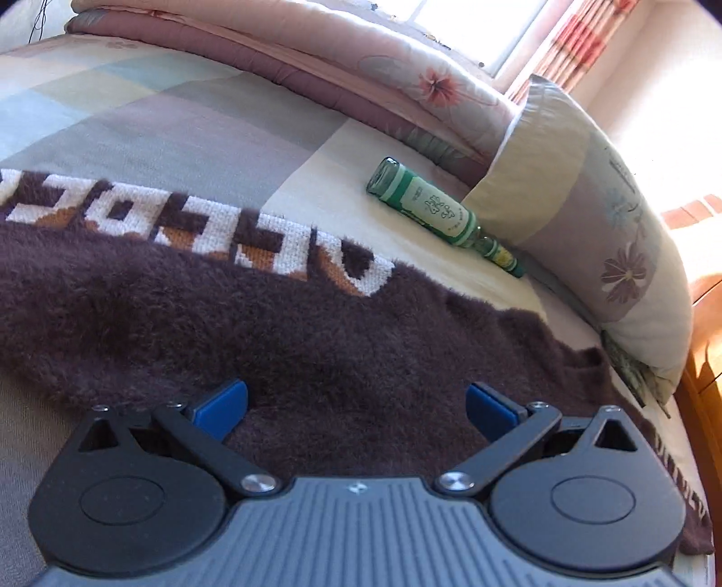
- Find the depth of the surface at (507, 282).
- ~0.389 m.
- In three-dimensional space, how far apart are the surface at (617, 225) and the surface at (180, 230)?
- ~0.552 m.
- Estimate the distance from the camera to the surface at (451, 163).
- ~0.606 m.
